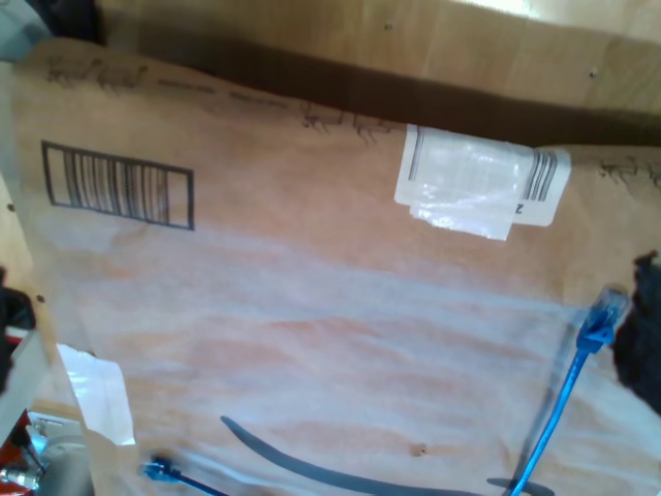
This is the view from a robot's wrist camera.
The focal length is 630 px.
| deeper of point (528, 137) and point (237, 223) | point (528, 137) |
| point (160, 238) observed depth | 13.1 inches |
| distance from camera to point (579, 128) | 14.1 inches |
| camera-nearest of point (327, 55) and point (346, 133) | point (346, 133) |
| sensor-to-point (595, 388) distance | 15.4 inches |
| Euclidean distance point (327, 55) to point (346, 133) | 3.6 inches |
